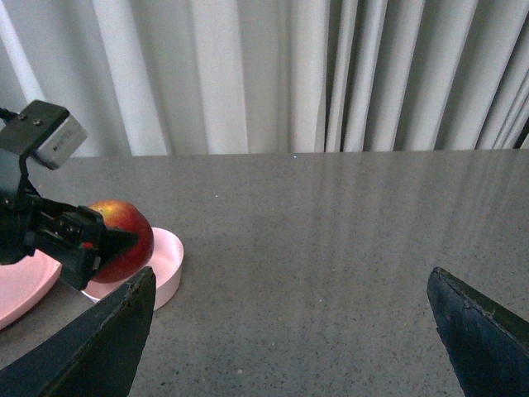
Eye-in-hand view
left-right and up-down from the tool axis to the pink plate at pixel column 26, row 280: Left by 310 mm / down by 222 mm
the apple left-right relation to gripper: Left
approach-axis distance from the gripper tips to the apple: 200 mm
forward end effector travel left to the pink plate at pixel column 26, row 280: 230 mm
